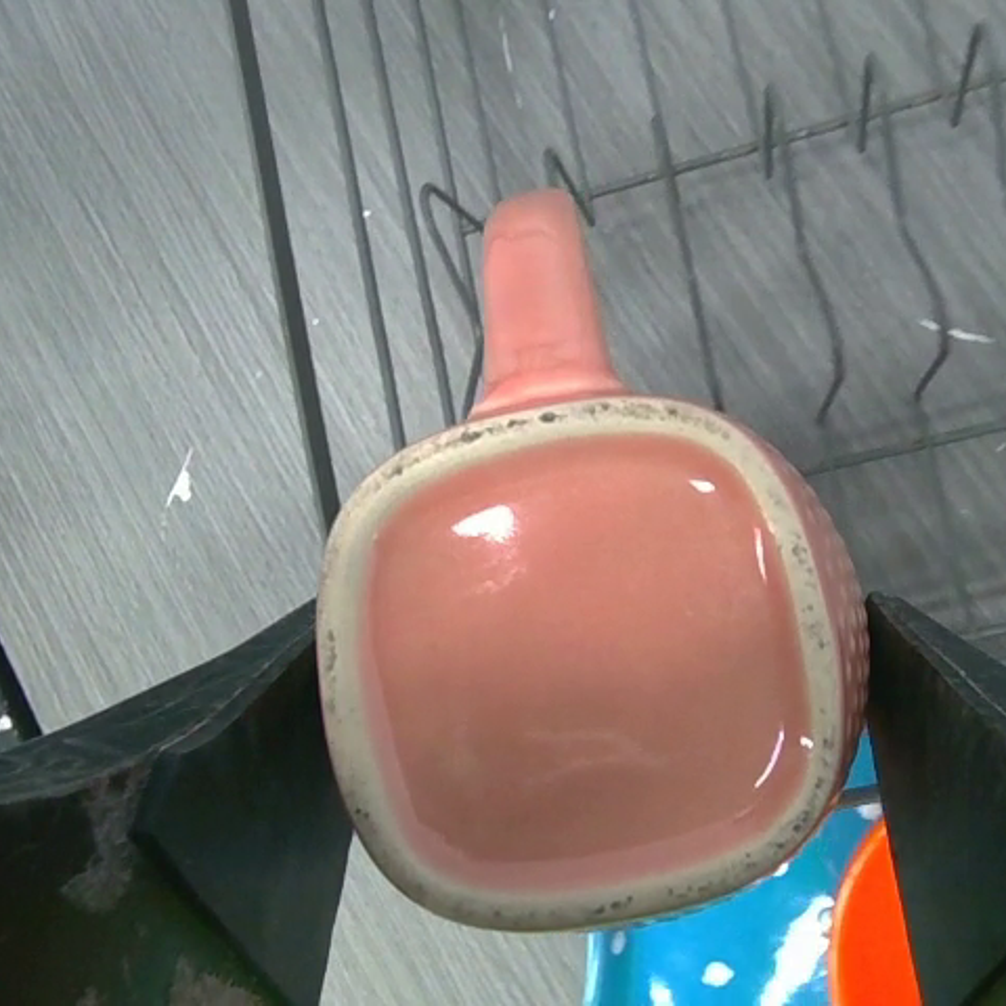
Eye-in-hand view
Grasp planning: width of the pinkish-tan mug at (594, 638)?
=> roughly 5.3 cm
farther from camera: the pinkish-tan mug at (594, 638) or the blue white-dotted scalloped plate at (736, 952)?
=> the blue white-dotted scalloped plate
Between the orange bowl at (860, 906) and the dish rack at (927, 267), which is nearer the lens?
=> the orange bowl
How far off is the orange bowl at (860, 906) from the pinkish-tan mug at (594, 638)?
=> roughly 18.8 cm
